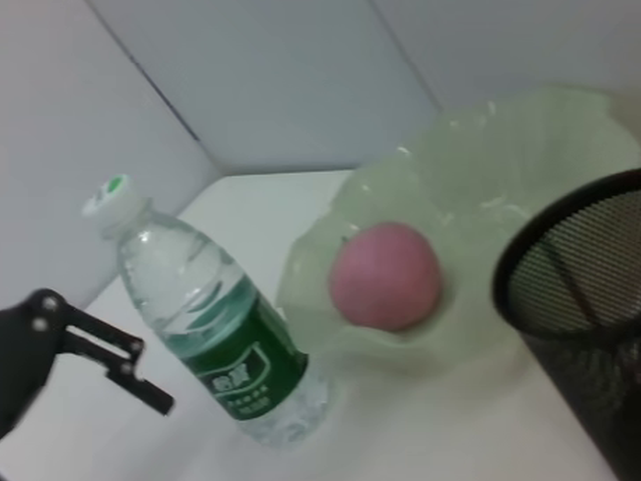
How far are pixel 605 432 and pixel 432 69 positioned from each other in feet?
1.07

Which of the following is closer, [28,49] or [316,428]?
[316,428]

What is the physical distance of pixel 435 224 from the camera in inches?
22.20

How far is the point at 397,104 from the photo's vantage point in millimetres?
633

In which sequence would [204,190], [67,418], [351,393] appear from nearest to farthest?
[351,393], [67,418], [204,190]

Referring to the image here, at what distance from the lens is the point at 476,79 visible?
1.811ft

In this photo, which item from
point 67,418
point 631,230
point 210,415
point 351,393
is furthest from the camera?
point 67,418

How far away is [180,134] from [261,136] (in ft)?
0.48

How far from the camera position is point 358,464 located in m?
0.45

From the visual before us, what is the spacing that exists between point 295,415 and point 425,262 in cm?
11.4

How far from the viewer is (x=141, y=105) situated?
0.91 metres

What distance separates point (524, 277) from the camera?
32.4 centimetres

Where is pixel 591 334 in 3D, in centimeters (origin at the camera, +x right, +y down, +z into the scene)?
(8.3, 2.9, 26.4)

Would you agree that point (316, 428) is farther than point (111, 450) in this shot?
No

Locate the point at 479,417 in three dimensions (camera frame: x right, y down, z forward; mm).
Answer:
(78, 86, 421)

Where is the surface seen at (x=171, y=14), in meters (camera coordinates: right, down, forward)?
(-0.136, -0.206, 0.763)

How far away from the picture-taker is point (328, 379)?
512mm

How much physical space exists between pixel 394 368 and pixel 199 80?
1.448 ft

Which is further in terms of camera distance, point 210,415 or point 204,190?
point 204,190

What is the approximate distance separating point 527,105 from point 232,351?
0.769 feet

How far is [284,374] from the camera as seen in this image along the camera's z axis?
47.1cm

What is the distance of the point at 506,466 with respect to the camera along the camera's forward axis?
388mm

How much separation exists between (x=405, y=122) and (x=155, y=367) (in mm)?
275
